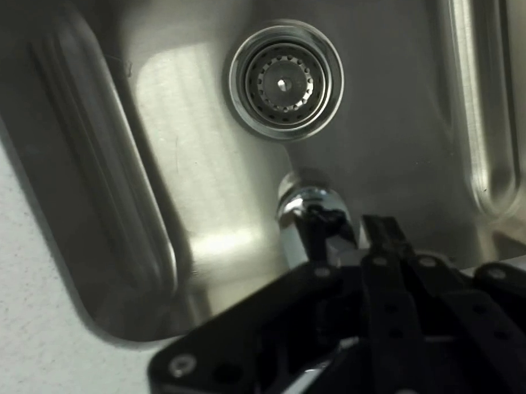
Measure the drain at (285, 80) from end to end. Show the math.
True size ≈ 11.8 cm
Edges: (285, 20), (285, 140)
Size in pixels = 140 − 20 = 120 px
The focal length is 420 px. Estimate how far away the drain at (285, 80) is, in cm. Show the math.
Distance = focal length × true size ÷ size in pixels = 420 × 11.8 ÷ 120 = 41.3 cm
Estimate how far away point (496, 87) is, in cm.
40.0
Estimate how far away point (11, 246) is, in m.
0.290
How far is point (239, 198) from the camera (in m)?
0.456
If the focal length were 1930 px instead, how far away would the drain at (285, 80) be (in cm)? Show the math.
Distance = focal length × true size ÷ size in pixels = 1930 × 11.8 ÷ 120 = 189.8 cm
